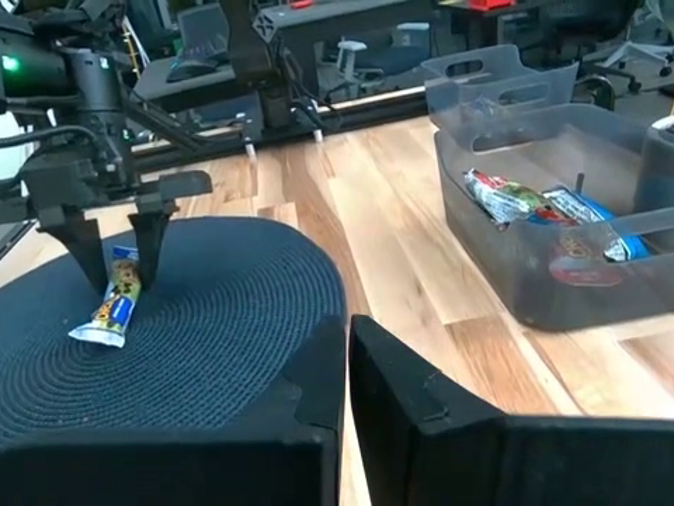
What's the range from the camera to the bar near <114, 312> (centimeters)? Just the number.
35.0
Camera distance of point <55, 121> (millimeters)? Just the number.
348
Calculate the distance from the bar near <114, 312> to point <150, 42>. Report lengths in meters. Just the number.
3.398
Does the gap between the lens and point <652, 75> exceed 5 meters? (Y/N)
N.
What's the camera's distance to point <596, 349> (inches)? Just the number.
11.1
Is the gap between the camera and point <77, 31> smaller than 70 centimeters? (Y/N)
Y.
